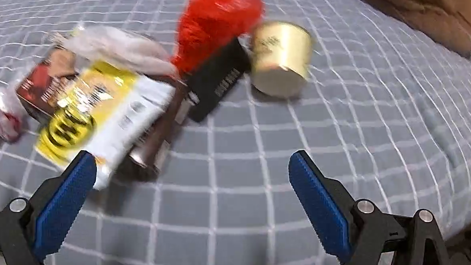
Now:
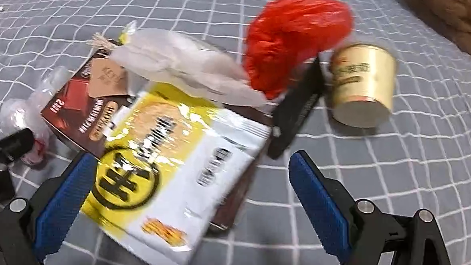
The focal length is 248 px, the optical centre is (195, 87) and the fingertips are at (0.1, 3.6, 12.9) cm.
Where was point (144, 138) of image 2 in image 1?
[84, 100]
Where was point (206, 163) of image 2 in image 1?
[126, 113]
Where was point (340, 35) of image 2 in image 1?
[253, 17]
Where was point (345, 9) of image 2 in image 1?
out of view
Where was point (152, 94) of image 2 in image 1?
[91, 69]
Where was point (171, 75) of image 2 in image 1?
[104, 55]
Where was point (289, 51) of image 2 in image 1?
[209, 35]
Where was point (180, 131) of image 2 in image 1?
[109, 93]
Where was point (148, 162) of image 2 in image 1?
[87, 116]
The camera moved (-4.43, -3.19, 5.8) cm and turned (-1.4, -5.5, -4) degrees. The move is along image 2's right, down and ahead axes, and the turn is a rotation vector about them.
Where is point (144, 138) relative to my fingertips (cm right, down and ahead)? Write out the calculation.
Same point in image 1: (84, 100)
Lens distortion: small
Without the rotation = (84, 100) rotated by (1.4, 5.5, 4) degrees = (111, 87)
Parallax in y = 87 - 138 = -51 px
Pixels from centre = 87 - 87 = 0 px
Depth = (focal length · move down - pixels from centre · move ahead) / parallax = (248 · (-3.19) - 0 · 5.8) / (-51) = (-791.12 - 0) / (-51) = -791.12 / (-51) = 15.5 cm
Right of the camera ≈ -3.3 cm
Down from the camera ≈ 3.4 cm
From the fingertips = (right, down, depth) - fingertips = (-3.3, 3.4, 15.5) - (0.1, 3.6, 12.9) = (-3.4, -0.2, 2.6) cm
Is that point where the fingertips would close? no
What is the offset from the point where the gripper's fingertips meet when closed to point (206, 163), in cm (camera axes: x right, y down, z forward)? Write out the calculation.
Same point in image 1: (126, 113)
Lens distortion: small
Without the rotation = (126, 113) rotated by (1.4, 5.5, 4) degrees = (150, 102)
Parallax in y = 102 - 163 = -61 px
Pixels from centre = 102 - 87 = 15 px
Depth = (focal length · move down - pixels from centre · move ahead) / parallax = (248 · (-3.19) - 15 · 5.8) / (-61) = (-791.12 - 87) / (-61) = -878.12 / (-61) = 14.4 cm
Right of the camera ≈ 0.7 cm
Down from the camera ≈ 4.6 cm
From the fingertips = (right, down, depth) - fingertips = (0.7, 4.6, 14.4) - (0.1, 3.6, 12.9) = (0.6, 1.0, 1.5) cm
Is that point where the fingertips would close? maybe
